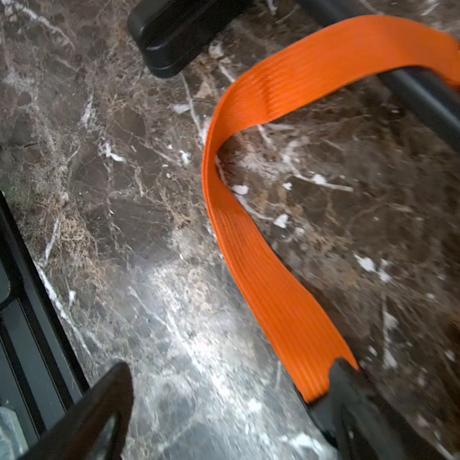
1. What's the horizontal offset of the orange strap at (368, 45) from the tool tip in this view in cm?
right: 8.3 cm
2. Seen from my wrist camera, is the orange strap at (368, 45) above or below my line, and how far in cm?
up: 11.1 cm
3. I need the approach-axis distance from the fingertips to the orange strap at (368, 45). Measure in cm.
approximately 12.5 cm
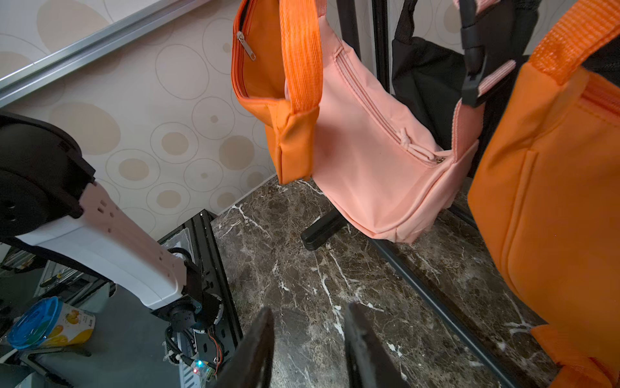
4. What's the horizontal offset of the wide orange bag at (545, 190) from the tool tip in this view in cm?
right: 15.0 cm
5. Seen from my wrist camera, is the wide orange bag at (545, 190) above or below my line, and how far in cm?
up: 2.7 cm
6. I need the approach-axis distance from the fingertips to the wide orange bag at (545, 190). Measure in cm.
approximately 6.3 cm
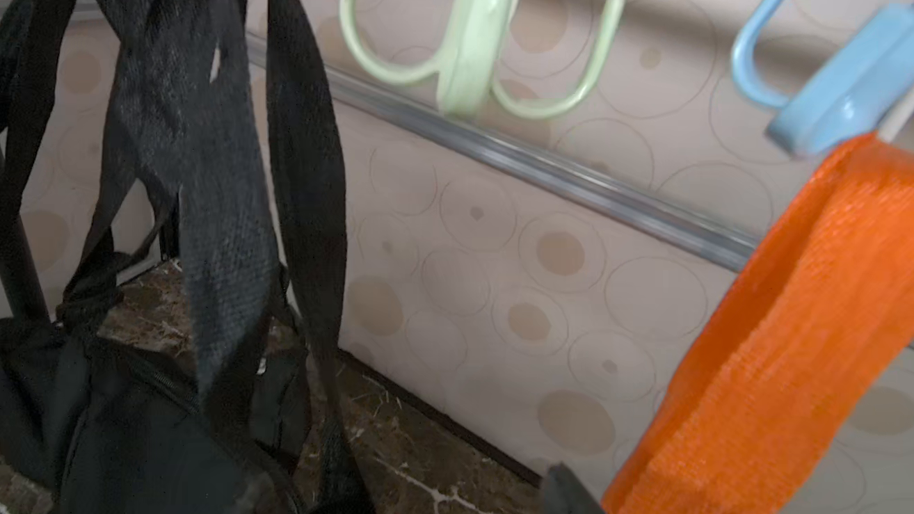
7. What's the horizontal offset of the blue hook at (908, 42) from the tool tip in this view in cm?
right: 11.1 cm
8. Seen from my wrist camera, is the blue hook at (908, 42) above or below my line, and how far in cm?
up: 7.6 cm
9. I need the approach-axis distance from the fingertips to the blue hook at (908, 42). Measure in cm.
approximately 4.8 cm
